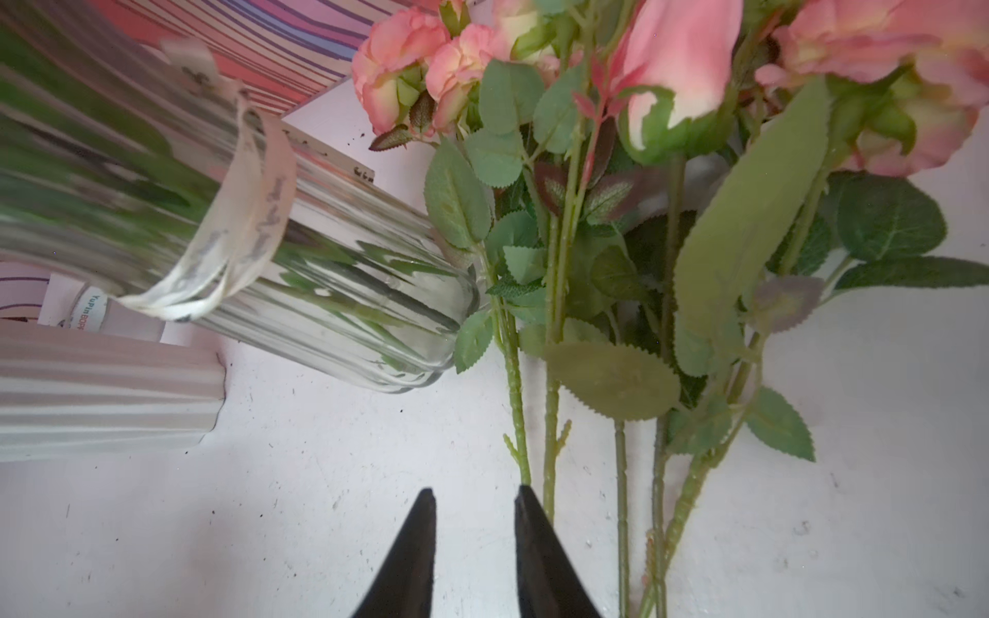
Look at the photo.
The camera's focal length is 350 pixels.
**Question:** If the green leaf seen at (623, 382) and the vase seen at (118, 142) are sorted by x with reverse=False, which ends up last, the vase or the green leaf?
**Answer:** The green leaf

**Question:** Which edge of the image, left or right, is the gripper closer to than the green leaf is?
**Answer:** Left

**Question:** Annotating this image, I draw a line starting at the gripper and ending at the vase. Does it head right or left?
**Answer:** Left

